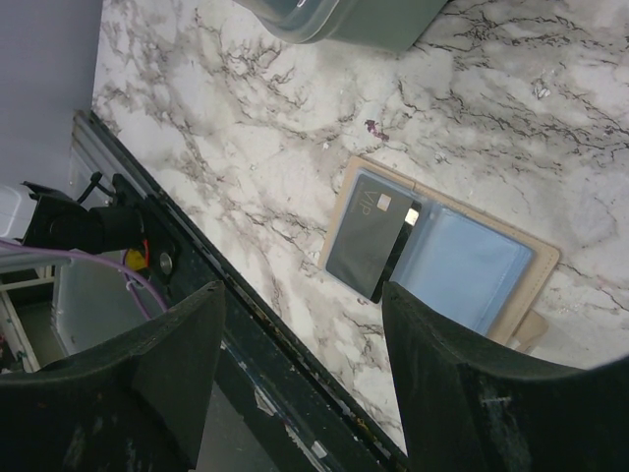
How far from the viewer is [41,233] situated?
43.8cm

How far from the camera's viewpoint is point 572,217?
0.710 feet

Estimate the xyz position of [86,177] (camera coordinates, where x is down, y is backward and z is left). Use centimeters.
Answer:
(-11.0, -68.6, 41.4)

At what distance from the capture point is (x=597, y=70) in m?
0.201

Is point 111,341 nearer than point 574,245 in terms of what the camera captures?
Yes

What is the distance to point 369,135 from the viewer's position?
0.297m

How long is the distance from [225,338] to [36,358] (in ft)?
7.762

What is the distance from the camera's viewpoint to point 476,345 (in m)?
0.082

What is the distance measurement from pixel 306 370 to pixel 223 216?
0.188m

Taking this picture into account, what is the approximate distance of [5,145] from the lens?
2.102 feet

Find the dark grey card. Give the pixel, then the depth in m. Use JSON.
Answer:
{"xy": [366, 245], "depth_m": 0.294}

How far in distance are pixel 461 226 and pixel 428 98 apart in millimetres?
90

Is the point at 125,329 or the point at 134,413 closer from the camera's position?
the point at 134,413

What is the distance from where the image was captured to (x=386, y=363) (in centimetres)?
31.3

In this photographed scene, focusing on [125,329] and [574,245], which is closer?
[574,245]

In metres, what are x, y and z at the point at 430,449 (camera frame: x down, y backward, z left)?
(0.046, -0.084, -0.025)

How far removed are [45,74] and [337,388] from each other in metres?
0.666

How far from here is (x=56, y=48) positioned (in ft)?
1.979
